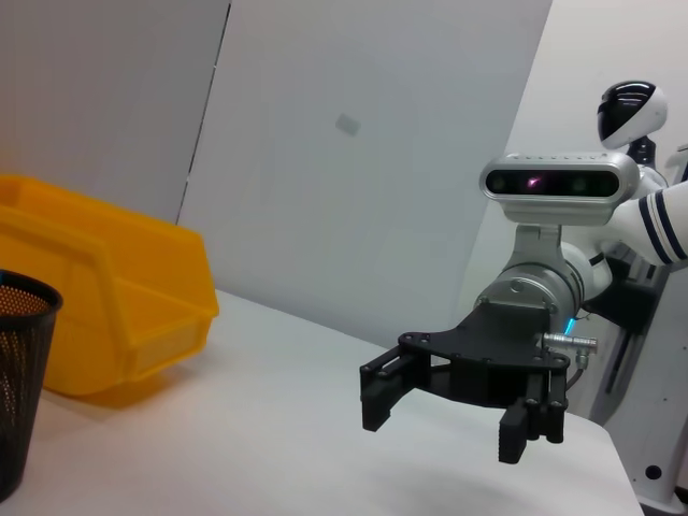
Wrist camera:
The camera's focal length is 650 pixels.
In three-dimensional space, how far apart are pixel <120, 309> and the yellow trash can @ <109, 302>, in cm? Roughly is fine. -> 1 cm
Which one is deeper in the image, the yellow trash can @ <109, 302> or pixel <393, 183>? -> pixel <393, 183>
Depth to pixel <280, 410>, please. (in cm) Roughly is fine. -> 56 cm
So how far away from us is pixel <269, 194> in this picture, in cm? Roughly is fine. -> 89 cm
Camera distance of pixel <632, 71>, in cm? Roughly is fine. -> 235 cm
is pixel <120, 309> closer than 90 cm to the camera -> yes
